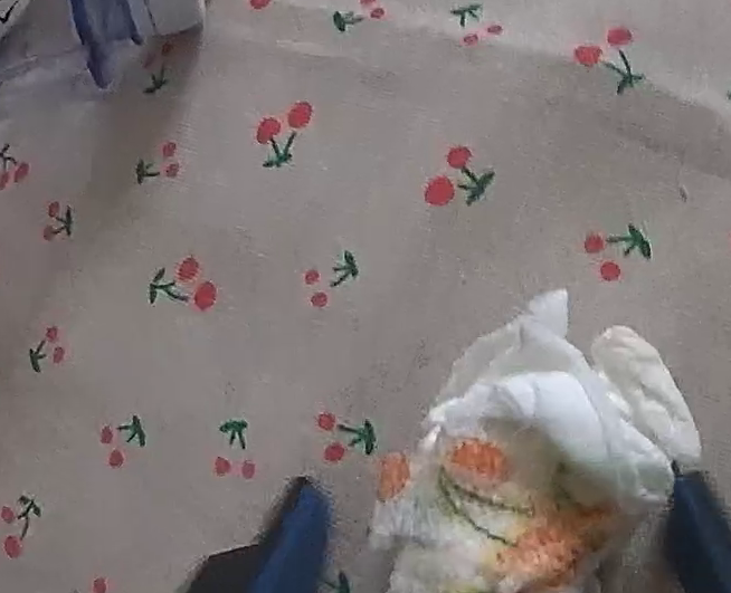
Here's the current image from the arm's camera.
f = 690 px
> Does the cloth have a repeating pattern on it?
Yes, it has small cherries scattered all over it.
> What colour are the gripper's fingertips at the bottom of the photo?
Dark blue
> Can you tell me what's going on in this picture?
A gripper is reaching around a crumpled white tissue with orange and green print, lying on a pale cloth patterned with red cherries, with part of a white and blue object at the top left.
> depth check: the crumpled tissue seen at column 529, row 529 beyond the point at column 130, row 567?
No.
